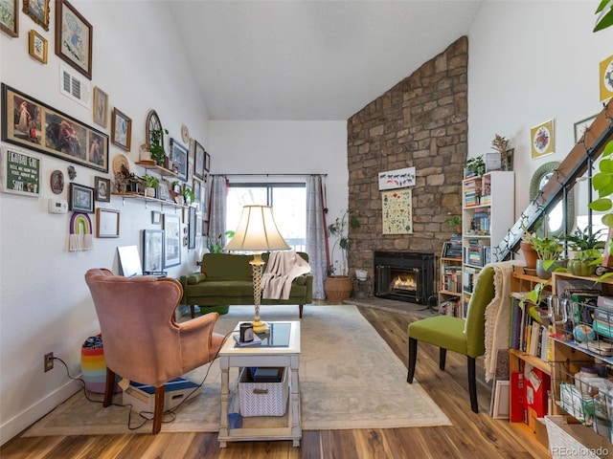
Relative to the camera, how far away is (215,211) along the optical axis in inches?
232

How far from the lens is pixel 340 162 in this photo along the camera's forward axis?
5973 mm

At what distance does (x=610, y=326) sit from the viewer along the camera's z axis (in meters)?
1.29

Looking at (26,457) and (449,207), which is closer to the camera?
(26,457)

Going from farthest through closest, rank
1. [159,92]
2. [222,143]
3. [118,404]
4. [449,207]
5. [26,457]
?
[222,143]
[449,207]
[159,92]
[118,404]
[26,457]

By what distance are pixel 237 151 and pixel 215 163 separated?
45 cm

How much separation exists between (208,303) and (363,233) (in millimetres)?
2834

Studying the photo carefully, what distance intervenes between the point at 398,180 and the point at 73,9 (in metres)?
4.30

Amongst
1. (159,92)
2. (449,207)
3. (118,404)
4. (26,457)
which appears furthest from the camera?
(449,207)

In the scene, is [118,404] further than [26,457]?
Yes

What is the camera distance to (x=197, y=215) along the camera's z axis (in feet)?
17.4

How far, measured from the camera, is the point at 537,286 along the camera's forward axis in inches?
62.7

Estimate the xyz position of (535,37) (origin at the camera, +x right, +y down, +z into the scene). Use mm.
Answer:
(2315, -1938, 3230)

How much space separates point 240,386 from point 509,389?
1.64m

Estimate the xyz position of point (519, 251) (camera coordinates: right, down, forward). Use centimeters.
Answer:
(211, 22, 317)

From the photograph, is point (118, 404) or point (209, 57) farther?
point (209, 57)

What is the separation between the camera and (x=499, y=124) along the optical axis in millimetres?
3803

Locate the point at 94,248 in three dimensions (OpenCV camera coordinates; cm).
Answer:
(-170, 15, 256)

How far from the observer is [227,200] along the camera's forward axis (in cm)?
603

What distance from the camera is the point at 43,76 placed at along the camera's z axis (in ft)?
6.76

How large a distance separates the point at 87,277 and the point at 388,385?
2.18 m

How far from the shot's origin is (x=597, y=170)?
2570 millimetres

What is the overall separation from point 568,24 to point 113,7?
404 cm
